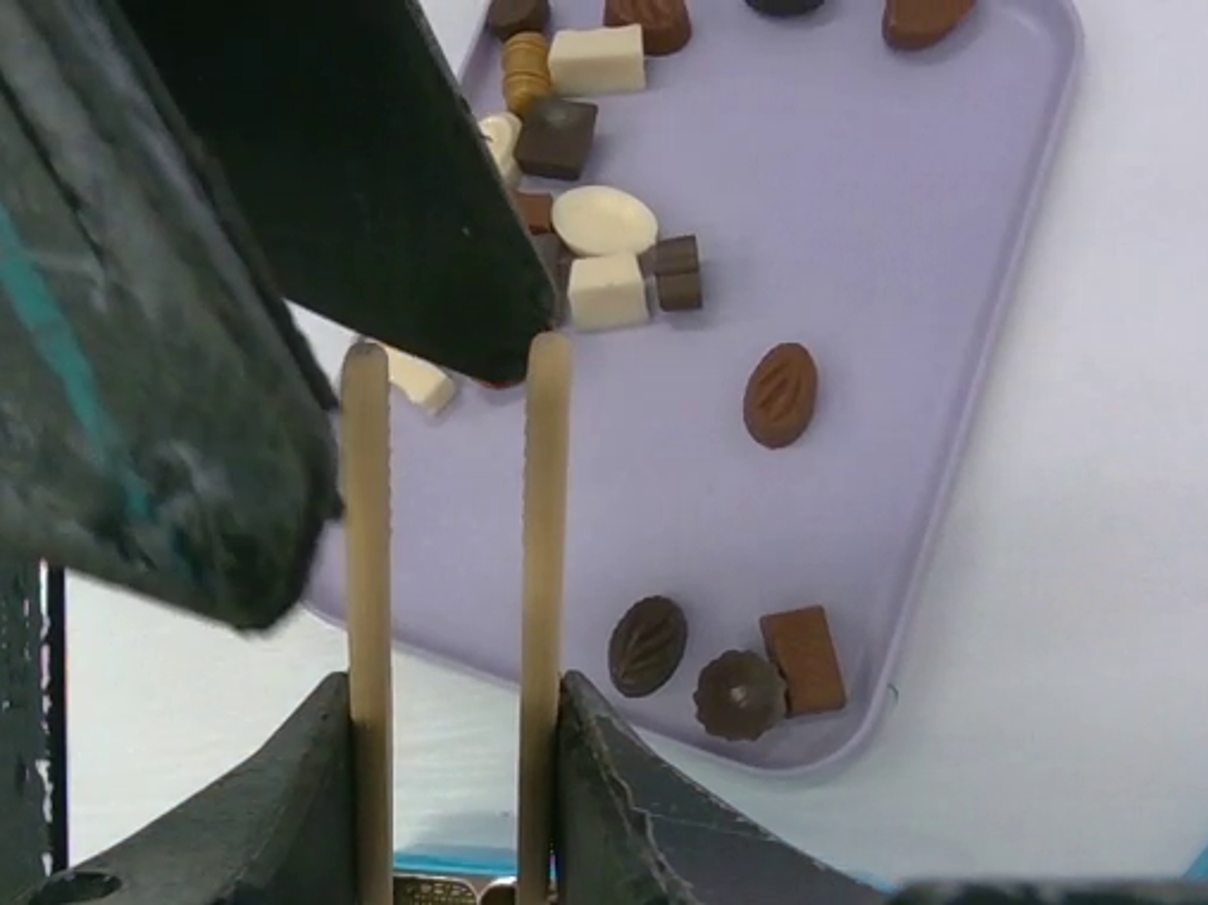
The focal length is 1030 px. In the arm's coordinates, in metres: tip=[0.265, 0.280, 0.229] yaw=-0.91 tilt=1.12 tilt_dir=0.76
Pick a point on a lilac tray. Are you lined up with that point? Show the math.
Lilac tray: pixel (839, 155)
Going straight down, the gripper lands at: (455, 690)
Error right in the picture ≈ 0.100 m
Error up in the picture ≈ 0.217 m
Picture right, in the arm's axes = (cos(yaw), sin(yaw)) = (cos(-0.91), sin(-0.91)) = (0.614, -0.790)
Picture up, in the arm's axes = (-sin(yaw), cos(yaw)) = (0.790, 0.614)
Move = error right · picture right + error up · picture up = 0.100 · (0.614, -0.790) + 0.217 · (0.790, 0.614) = (0.233, 0.054) m
New position = tip + move = (0.265, 0.280) + (0.233, 0.054) = (0.498, 0.334) m
Length of the move = √(0.233² + 0.054²) = 0.239 m
Lined up (within 0.02 m)? 0.239 ≥ 0.02, so no
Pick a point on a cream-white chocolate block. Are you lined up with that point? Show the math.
Cream-white chocolate block: pixel (594, 53)
Going straight down, the gripper lands at: (455, 690)
Error right in the picture ≈ 0.013 m
Error up in the picture ≈ 0.261 m
Picture right, in the arm's axes = (cos(yaw), sin(yaw)) = (cos(-0.91), sin(-0.91)) = (0.614, -0.790)
Picture up, in the arm's axes = (-sin(yaw), cos(yaw)) = (0.790, 0.614)
Move = error right · picture right + error up · picture up = 0.013 · (0.614, -0.790) + 0.261 · (0.790, 0.614) = (0.214, 0.150) m
New position = tip + move = (0.265, 0.280) + (0.214, 0.150) = (0.479, 0.430) m
Length of the move = √(0.214² + 0.150²) = 0.261 m
Lined up (within 0.02 m)? 0.261 ≥ 0.02, so no
